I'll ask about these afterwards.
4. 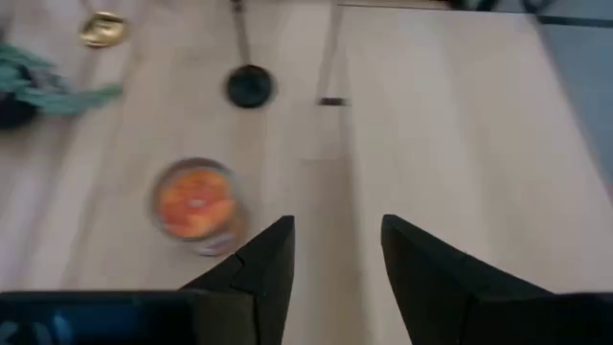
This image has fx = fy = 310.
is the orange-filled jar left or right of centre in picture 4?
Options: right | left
left

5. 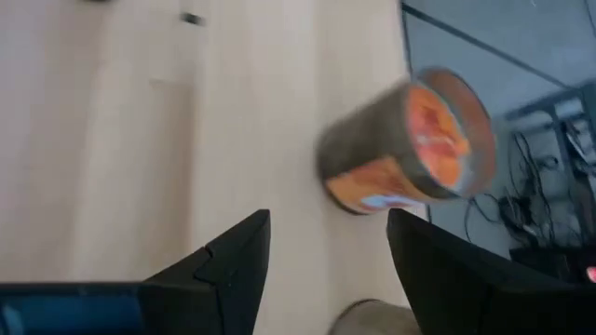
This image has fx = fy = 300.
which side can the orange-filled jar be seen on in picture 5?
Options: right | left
right

